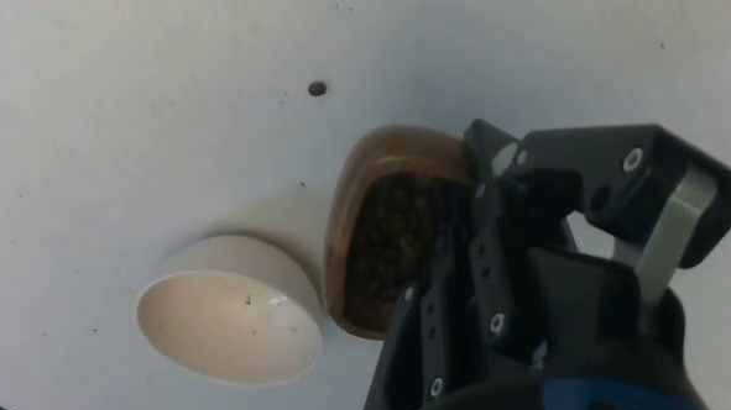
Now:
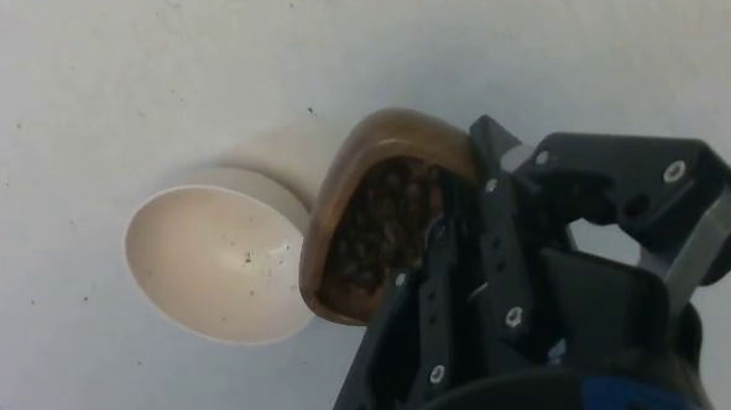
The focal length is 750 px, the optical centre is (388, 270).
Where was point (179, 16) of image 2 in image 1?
[174, 110]
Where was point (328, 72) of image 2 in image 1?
[319, 155]
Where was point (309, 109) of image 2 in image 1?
[302, 183]
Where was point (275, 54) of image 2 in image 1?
[267, 141]
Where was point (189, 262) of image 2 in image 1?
[193, 309]
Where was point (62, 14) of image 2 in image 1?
[57, 105]
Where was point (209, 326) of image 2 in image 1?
[216, 368]
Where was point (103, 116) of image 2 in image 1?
[102, 188]
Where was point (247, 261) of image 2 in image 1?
[247, 302]
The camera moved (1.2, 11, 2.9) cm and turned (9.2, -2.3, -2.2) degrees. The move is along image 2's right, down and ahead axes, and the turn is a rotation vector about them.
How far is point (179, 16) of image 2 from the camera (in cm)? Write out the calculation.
In image 1: (174, 110)
Lens distortion: small
With the camera's turn undone = (174, 110) rotated by (-9.2, 2.3, 2.2) degrees = (214, 227)
Disparity in y = 227 − 16 = 211 px
Pixels from centre = 227 − 270 = -43 px
Depth = (focal length × move down − pixels from centre × move ahead) ÷ disparity = (750 × 11 − (-43) × 2.9) ÷ 211 = (8250 − (-124.7)) ÷ 211 = 8374.7 ÷ 211 = 39.7 cm
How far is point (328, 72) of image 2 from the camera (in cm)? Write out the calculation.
In image 1: (319, 155)
Lens distortion: small
With the camera's turn undone = (319, 155) rotated by (-9.2, 2.3, 2.2) degrees = (352, 275)
Disparity in y = 275 − 72 = 203 px
Pixels from centre = 275 − 270 = 5 px
Depth = (focal length × move down − pixels from centre × move ahead) ÷ disparity = (750 × 11 − 5 × 2.9) ÷ 203 = (8250 − 14.5) ÷ 203 = 8235.5 ÷ 203 = 40.6 cm
